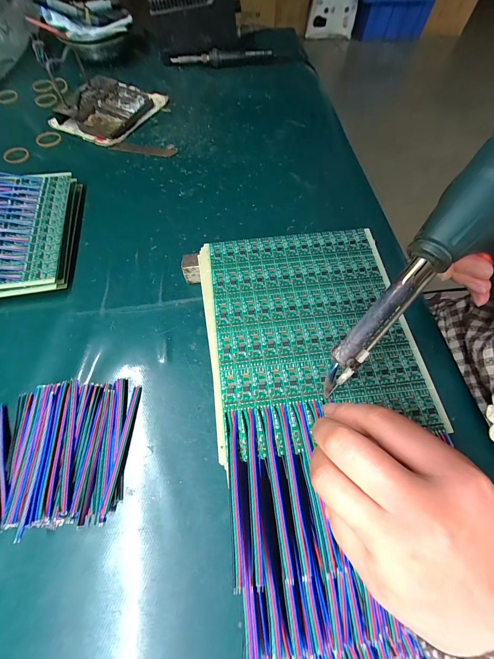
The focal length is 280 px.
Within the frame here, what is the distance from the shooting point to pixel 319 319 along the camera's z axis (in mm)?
236

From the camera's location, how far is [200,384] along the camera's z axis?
250mm

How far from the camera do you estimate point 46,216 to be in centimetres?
31.3

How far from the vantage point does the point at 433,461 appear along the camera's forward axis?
0.126 m

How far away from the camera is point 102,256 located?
31.6 cm

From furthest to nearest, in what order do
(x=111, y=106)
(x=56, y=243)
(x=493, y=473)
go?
(x=111, y=106)
(x=56, y=243)
(x=493, y=473)

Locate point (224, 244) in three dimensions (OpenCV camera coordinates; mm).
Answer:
(-21, -82, 270)

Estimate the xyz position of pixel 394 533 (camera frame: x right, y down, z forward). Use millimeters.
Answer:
(61, 85, 116)

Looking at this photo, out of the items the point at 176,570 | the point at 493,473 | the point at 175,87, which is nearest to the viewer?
the point at 176,570

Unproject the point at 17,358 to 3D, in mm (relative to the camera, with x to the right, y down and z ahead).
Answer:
(-214, 27, 260)

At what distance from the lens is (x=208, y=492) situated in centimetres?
21.2

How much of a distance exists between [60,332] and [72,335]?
0.047 feet

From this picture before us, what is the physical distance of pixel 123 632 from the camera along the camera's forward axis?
17.8cm

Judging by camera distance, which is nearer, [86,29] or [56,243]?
[56,243]

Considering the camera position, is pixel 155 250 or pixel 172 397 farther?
pixel 155 250

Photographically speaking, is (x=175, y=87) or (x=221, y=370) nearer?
(x=221, y=370)

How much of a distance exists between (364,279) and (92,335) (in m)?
0.265

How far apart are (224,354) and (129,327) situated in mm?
115

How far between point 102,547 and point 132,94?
0.605m

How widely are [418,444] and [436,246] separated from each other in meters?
0.113

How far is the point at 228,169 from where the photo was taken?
396 mm

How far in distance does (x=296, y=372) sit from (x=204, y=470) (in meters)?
0.106

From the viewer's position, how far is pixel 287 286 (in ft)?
0.822
